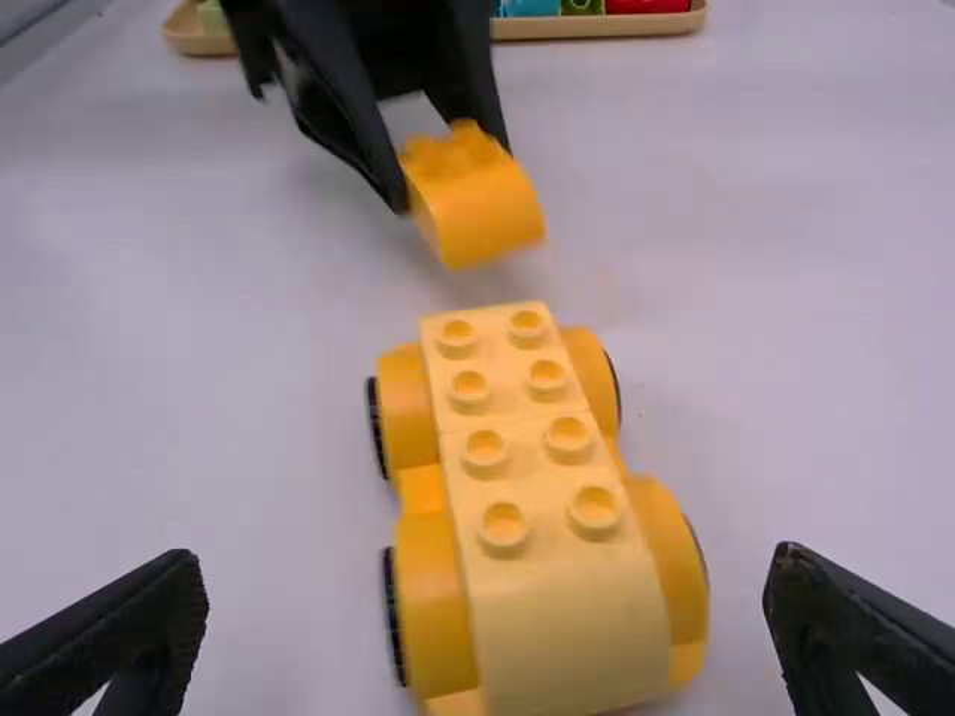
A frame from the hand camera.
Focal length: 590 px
Question: how far left or right do the fingers have to go to be in line with the yellow block at (475, 209)
Tell me briefly.
Answer: My estimate is 0.2 cm left.

Question: How far left/right must the TCP travel to sit in line with the dark wheel at (390, 607)? Tell me briefly.
Answer: Looks like 1.7 cm left.

Question: Tell me whether the jaws would still fall short of the yellow block at (475, 209) once pushed 4.5 cm along their axis. Write 1 for yes and 0 for no.
Answer: 1

Question: What is the forward (approach-axis) distance from the jaw tips to the dark wheel at (390, 607)? Tell me briefly.
Answer: Approximately 0.7 cm.

Question: Measure how far the dark wheel at (390, 607) sits above or below the gripper's centerline in the wrist view. Tell me briefly.
Answer: Nudge it 1.4 cm down.

